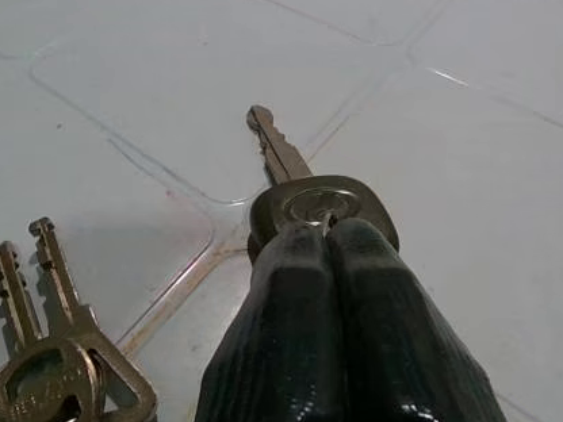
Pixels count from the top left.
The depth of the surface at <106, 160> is 5.9 in.
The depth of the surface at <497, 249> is 5.3 in.
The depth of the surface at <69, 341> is 4.1 in.
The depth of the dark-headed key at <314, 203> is 5.4 in.
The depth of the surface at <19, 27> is 8.0 in.
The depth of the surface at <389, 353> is 2.5 in.
